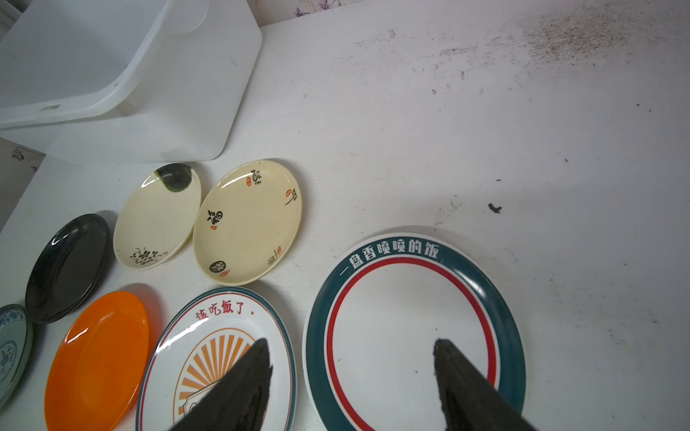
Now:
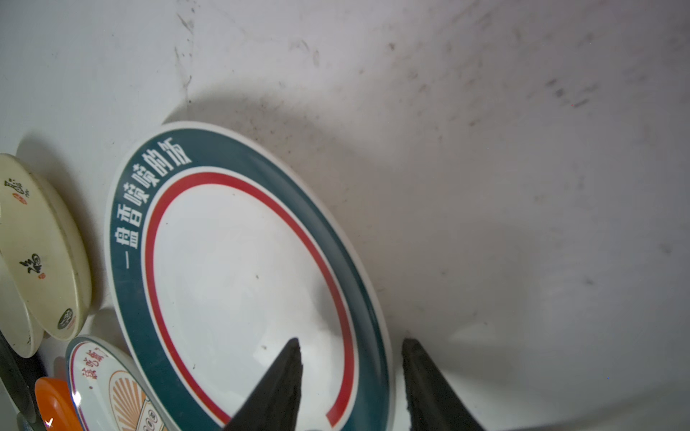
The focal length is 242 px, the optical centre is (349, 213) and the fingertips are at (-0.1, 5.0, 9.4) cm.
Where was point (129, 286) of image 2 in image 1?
[332, 285]
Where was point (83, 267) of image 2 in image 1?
[285, 251]
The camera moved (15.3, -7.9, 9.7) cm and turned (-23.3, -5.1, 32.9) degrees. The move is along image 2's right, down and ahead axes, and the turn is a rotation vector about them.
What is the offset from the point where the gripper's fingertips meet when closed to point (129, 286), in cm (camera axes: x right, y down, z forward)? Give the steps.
Match in image 1: (332, 285)
Lens distortion: small
With the camera's turn undone = (332, 285) rotated by (23.3, 5.1, -32.9) degrees = (366, 181)
Shift in x = 366 − 129 = 237 px
Pixels from centre = 366 − 349 = 17 px
Depth = (focal length × move right − pixels from centre × move ahead) / shift = (242 × 15.3 − 17 × 9.7) / 237 = (3702.6 − 164.9) / 237 = 3537.7 / 237 = 14.9 cm
Right of the camera ≈ -13.6 cm
Down from the camera ≈ 4.2 cm
From the fingertips = (right, down, depth) − fingertips = (-13.6, 4.2, 14.9) − (-0.1, 5.0, 9.4) = (-13.5, -0.8, 5.5) cm
If I closed now, would that point be between the fingertips? no
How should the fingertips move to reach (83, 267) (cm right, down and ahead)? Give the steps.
Match in image 1: (285, 251)
Lens distortion: small
With the camera's turn undone = (285, 251) rotated by (23.3, 5.1, -32.9) degrees = (310, 179)
Shift in x = 310 − 83 = 227 px
Pixels from centre = 310 − 349 = -39 px
Depth = (focal length × move right − pixels from centre × move ahead) / shift = (242 × 15.3 − (-39) × 9.7) / 227 = (3702.6 − (-378.3)) / 227 = 4080.9 / 227 = 18.0 cm
Right of the camera ≈ -19.9 cm
Down from the camera ≈ 3.8 cm
From the fingertips = (right, down, depth) − fingertips = (-19.9, 3.8, 18.0) − (-0.1, 5.0, 9.4) = (-19.8, -1.2, 8.6) cm
If I closed now, would that point be between the fingertips? no
